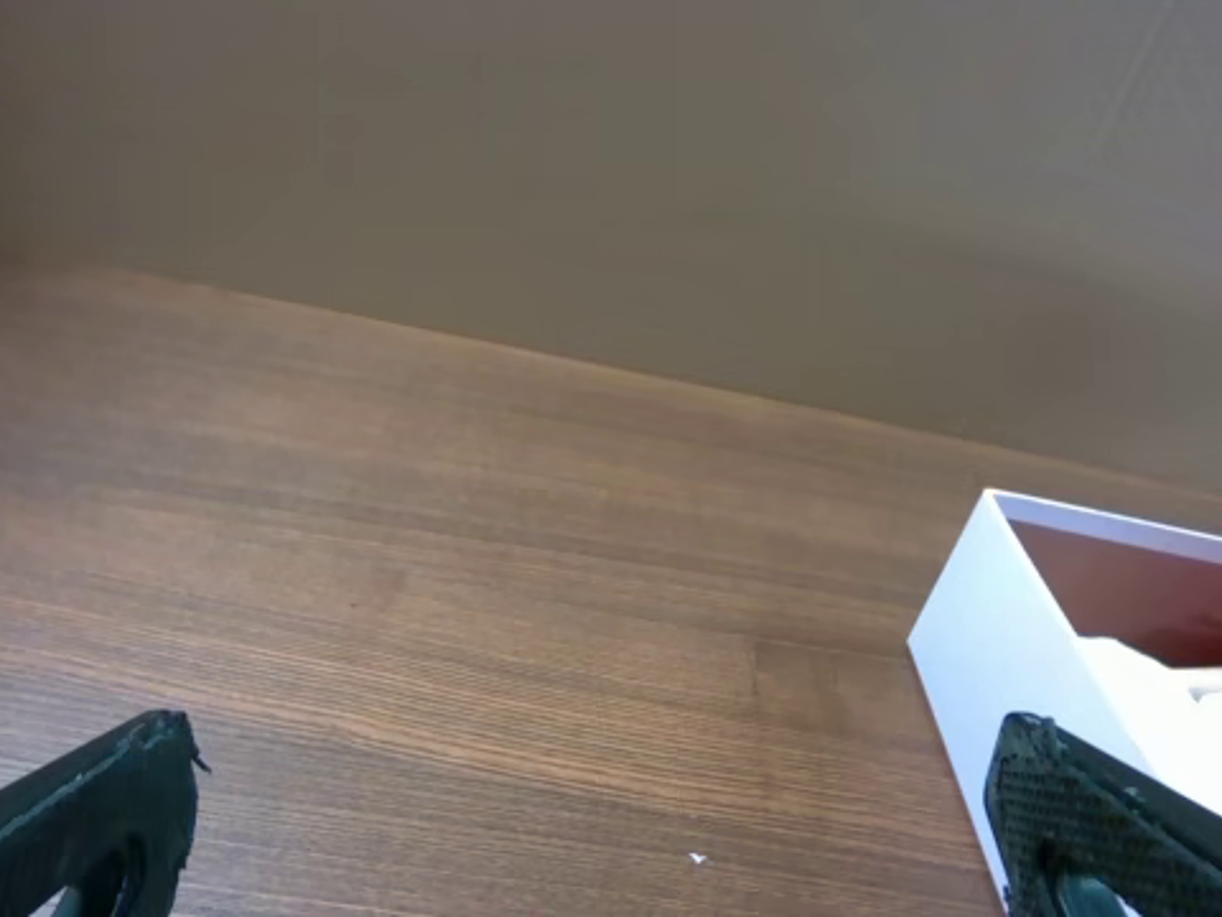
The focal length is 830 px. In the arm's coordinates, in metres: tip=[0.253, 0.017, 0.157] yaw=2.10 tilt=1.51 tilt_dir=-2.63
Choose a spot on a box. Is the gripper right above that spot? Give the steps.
Box: pixel (1151, 602)
Spot straight below the gripper: below the picture
Error right in the picture ≈ 0.285 m
Error up in the picture ≈ 0.231 m
Picture right, in the arm's axes = (cos(yaw), sin(yaw)) = (cos(2.10), sin(2.10)) = (-0.505, 0.863)
Picture up, in the arm's axes = (-sin(yaw), cos(yaw)) = (-0.863, -0.505)
Move = error right × picture right + error up × picture up = 0.285 × (-0.505, 0.863) + 0.231 × (-0.863, -0.505) = (-0.343, 0.129) m
Goal = tip + move = (0.253, 0.017) + (-0.343, 0.129) = (-0.090, 0.146) m
Distance to move = √((-0.343)² + 0.129²) = 0.366 m
Lined up (within 0.02 m)? 0.366 ≥ 0.02, so no
